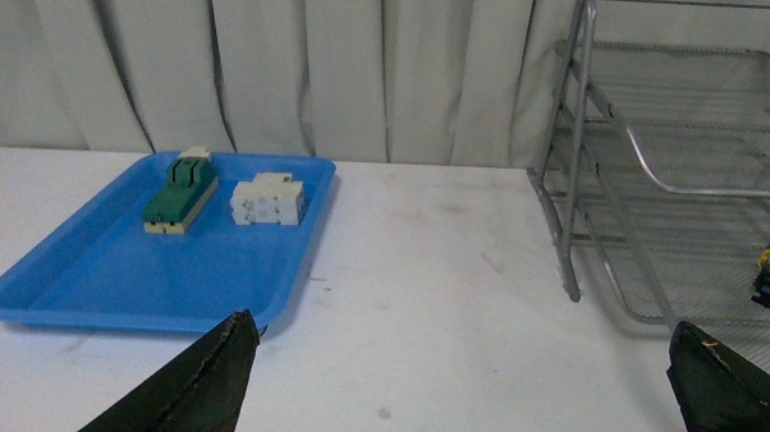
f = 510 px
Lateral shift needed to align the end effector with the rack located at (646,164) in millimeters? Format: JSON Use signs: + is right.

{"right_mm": 167}

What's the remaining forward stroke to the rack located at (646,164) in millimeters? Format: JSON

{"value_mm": 264}

